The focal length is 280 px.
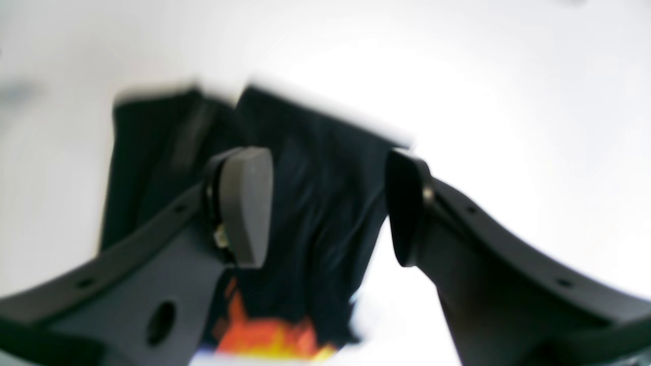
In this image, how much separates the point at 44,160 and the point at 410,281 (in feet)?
1.064

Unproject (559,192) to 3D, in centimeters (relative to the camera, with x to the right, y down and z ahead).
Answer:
(18.6, 0.8, 22.1)

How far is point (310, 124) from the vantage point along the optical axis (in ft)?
0.776

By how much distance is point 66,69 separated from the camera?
260 millimetres

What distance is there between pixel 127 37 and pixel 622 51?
453mm

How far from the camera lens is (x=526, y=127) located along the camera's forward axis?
9.21 inches

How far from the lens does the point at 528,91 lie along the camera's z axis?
0.237m

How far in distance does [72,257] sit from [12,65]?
8.19 inches

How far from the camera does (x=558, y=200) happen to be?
0.219 meters

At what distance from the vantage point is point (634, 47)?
0.793 feet

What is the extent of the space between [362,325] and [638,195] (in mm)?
245

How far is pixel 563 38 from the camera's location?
246mm

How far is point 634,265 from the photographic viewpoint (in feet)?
0.675

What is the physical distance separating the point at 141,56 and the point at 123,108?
5.3cm

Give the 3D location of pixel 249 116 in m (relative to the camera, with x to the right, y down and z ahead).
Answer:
(-0.066, -0.058, 0.241)

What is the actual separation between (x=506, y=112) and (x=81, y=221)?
14.46 inches

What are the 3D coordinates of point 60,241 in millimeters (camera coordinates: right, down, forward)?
(-218, 48, 226)

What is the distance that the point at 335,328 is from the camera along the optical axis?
0.660 ft
